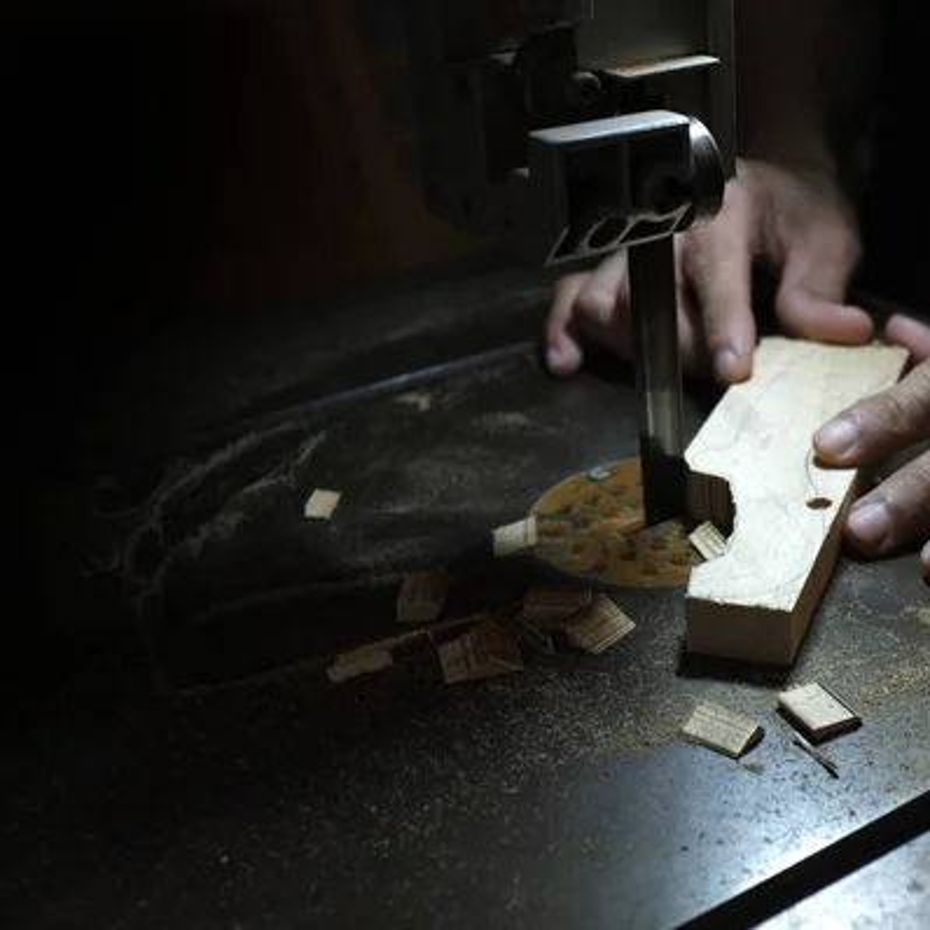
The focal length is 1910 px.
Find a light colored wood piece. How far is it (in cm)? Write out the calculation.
Location: (774, 496)
Edge pixels: (730, 657), (816, 344)
Size in pixels = √((816 - 730)² + (657 - 344)²) = 325 px
Actual size ≈ 10.6 cm
Distance = focal length × actual size / size in pixels = 1910 × 10.6 / 325 = 62.3 cm
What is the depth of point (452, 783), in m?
0.532
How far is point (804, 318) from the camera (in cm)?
73.9
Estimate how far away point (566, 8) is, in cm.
52.2
